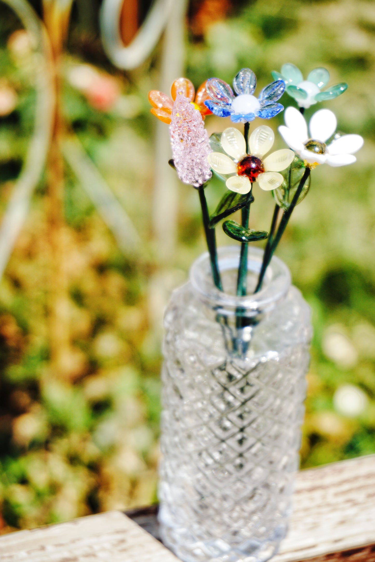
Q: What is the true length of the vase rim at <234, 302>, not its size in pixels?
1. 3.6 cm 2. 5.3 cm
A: 1
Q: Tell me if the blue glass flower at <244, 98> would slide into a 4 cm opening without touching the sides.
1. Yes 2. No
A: 1
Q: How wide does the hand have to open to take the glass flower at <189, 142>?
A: 1.1 cm.
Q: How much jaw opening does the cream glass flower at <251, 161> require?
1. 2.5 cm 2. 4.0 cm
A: 1
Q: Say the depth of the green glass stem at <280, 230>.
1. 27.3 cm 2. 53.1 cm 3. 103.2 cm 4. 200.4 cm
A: 1
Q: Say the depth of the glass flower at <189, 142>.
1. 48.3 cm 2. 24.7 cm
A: 2
